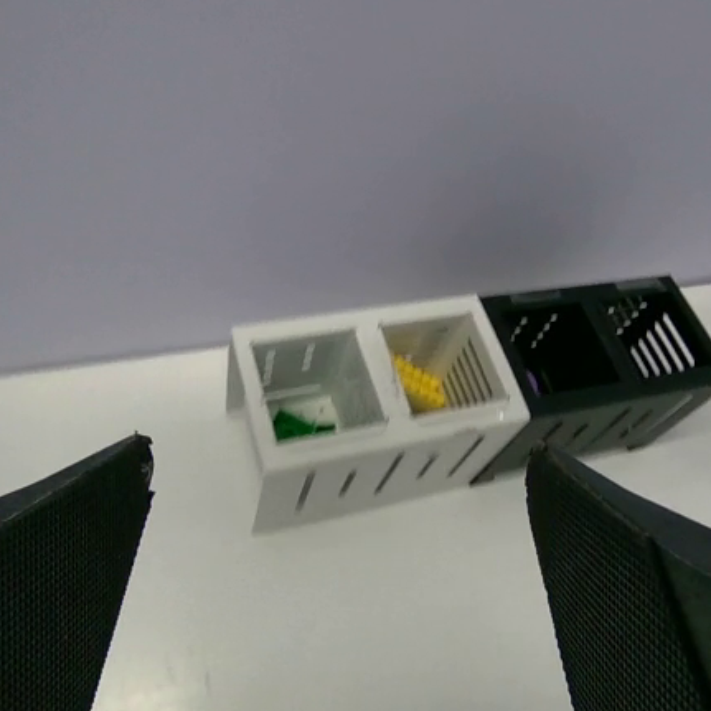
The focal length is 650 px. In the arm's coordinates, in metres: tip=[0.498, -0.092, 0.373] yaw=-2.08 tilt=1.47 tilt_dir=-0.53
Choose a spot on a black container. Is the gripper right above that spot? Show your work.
Black container: pixel (616, 360)
Spot straight below the gripper: (253, 678)
Offset right in the picture ≈ 0.244 m
Offset up in the picture ≈ 0.211 m
Picture right, in the arm's axes = (cos(yaw), sin(yaw)) = (cos(-2.08), sin(-2.08)) = (-0.487, -0.873)
Picture up, in the arm's axes = (-sin(yaw), cos(yaw)) = (0.873, -0.487)
Move = offset right × picture right + offset up × picture up = 0.244 × (-0.487, -0.873) + 0.211 × (0.873, -0.487) = (0.065, -0.316) m
New position = tip + move = (0.498, -0.092) + (0.065, -0.316) = (0.563, -0.408) m
Length of the move = √(0.065² + (-0.316)²) = 0.323 m
Lined up (within 0.02 m)? 0.323 ≥ 0.02, so no
